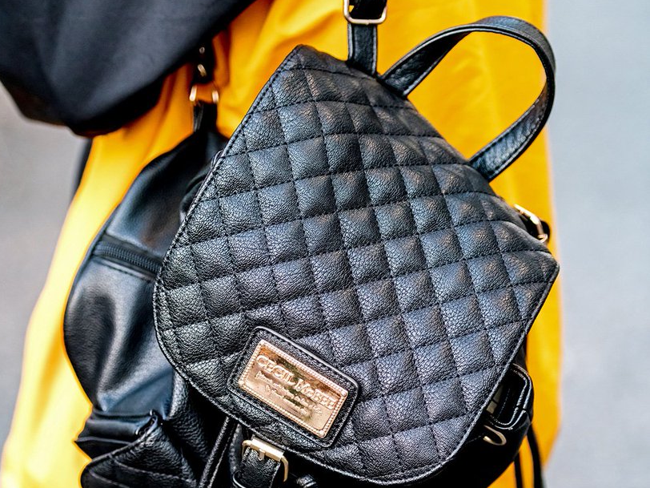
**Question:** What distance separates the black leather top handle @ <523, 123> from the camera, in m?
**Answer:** Maybe 0.868 m.

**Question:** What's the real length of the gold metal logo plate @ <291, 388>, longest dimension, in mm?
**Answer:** Around 54 mm long.

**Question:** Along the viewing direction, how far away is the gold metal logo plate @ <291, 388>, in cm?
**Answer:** The camera is 84.3 cm from the gold metal logo plate @ <291, 388>.

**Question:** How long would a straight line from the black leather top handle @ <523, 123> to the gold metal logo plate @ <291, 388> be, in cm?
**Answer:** I get 18.8 cm.

